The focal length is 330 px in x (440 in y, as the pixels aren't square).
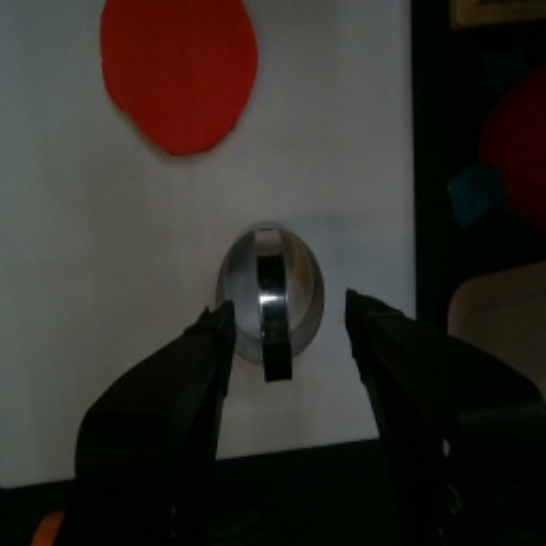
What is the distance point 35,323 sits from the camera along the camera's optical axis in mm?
210

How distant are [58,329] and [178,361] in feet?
0.53

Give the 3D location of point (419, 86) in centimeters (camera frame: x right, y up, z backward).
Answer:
(9.3, 8.8, -20.7)

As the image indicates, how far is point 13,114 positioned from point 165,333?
5.26 inches

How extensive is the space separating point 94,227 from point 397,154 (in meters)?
0.19

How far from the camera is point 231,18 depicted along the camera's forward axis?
19.3 cm

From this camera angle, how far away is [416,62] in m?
0.21

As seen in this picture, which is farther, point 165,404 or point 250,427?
point 250,427

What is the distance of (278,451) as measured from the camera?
225 mm

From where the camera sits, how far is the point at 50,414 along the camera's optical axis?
21.6 cm

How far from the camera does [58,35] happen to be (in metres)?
0.20

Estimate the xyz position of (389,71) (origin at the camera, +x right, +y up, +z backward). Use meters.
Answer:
(0.073, 0.094, -0.206)

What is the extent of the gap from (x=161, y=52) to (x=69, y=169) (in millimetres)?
78

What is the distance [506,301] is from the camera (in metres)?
0.22

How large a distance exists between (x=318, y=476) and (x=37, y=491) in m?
0.19

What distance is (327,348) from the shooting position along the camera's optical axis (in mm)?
220

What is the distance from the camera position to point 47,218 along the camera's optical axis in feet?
0.67

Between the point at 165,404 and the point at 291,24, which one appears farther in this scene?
the point at 291,24

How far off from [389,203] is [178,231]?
0.441ft

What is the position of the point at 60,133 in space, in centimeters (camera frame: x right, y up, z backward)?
(-12.8, 6.4, -20.1)
